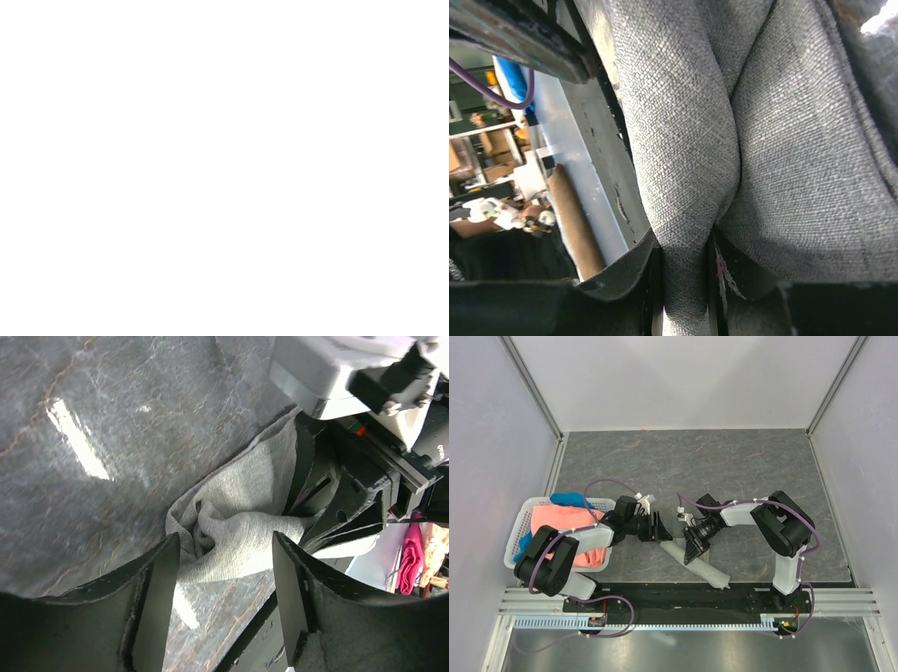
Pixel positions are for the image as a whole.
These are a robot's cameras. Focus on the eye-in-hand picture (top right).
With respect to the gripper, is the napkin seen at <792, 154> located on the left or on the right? right
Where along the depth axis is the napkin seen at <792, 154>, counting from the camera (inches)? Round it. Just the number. 4
